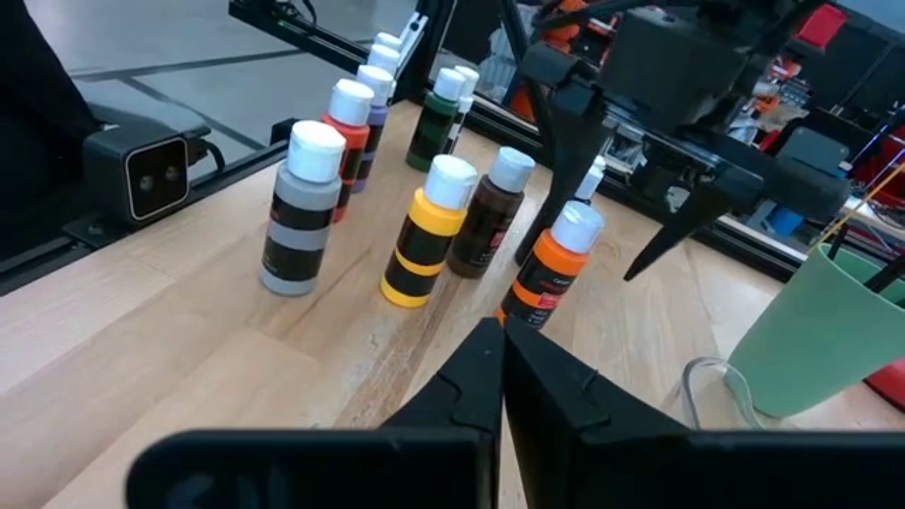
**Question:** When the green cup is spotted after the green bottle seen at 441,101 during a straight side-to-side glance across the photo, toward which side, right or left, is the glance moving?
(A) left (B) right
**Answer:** B

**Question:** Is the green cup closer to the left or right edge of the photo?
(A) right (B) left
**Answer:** A

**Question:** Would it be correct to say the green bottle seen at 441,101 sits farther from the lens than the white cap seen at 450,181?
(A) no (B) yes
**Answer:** B

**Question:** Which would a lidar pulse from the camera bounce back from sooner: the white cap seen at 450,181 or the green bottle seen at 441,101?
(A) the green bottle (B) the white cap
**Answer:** B

